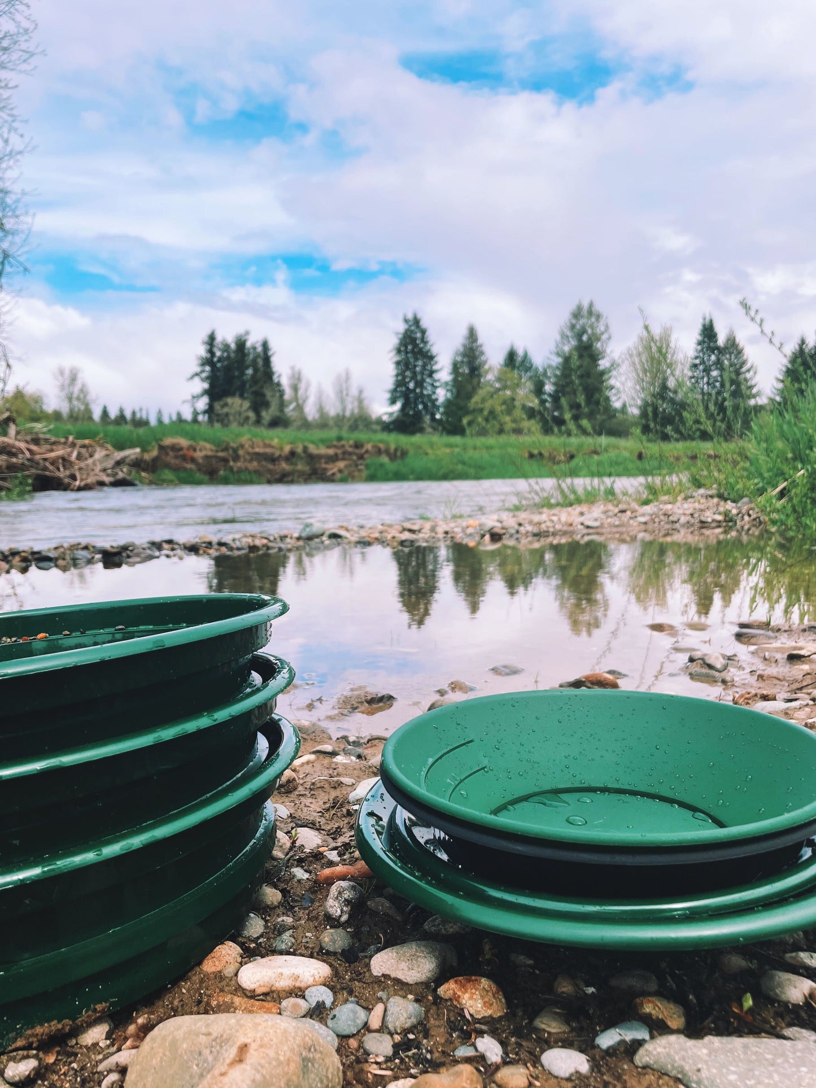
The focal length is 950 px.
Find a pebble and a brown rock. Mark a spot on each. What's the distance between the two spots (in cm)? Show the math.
Pebble: pixel (283, 974), depth ≈ 53.7 cm
Brown rock: pixel (240, 1004), depth ≈ 52.0 cm
Offset across the image ≈ 2.3 cm
Depth offset = 53.7 - 52.0 = 1.7 cm
Total distance = √(offset across the image² + depth offset²) = √(2.3² + 1.7²) = 2.9 cm
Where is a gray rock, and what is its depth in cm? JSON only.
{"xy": [414, 961], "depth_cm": 54.1}
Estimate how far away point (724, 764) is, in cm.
62.8
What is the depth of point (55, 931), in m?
0.490
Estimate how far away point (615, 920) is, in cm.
49.1
